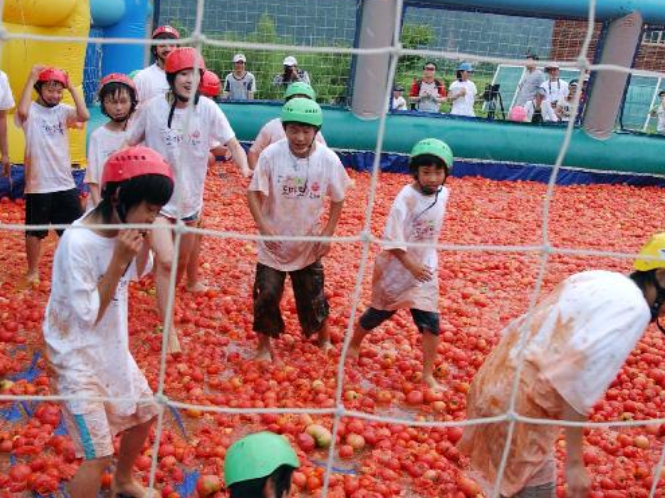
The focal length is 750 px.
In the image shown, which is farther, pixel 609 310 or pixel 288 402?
pixel 288 402

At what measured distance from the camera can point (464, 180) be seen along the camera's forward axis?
454 inches

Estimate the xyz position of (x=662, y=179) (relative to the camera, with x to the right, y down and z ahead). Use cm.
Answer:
(535, -113, 1214)

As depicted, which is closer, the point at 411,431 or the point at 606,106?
the point at 411,431

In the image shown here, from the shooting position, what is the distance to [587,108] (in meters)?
12.1

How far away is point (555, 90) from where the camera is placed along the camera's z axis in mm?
14385

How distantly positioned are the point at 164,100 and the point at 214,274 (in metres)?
1.63

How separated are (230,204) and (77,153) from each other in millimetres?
1775

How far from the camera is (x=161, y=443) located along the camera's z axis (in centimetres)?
349

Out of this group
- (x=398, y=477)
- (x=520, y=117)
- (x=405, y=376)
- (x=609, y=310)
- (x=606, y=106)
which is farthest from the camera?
(x=520, y=117)

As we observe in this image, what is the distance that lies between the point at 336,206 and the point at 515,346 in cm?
214

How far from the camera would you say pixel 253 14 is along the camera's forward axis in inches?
497

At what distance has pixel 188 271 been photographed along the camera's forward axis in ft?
18.0

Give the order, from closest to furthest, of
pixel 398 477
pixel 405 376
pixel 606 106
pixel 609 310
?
pixel 609 310, pixel 398 477, pixel 405 376, pixel 606 106

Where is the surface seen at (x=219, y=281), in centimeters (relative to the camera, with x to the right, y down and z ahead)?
(-88, 25, 585)

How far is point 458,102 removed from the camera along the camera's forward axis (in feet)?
46.6

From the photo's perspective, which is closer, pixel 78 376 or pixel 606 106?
pixel 78 376

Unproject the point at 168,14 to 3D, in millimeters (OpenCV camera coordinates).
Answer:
(-2722, -3900, 12636)

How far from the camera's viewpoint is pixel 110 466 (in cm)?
329

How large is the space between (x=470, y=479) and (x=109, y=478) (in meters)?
1.63

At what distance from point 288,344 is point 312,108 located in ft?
5.14

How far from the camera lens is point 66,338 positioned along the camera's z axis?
2.58 m

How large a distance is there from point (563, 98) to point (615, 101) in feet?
9.60
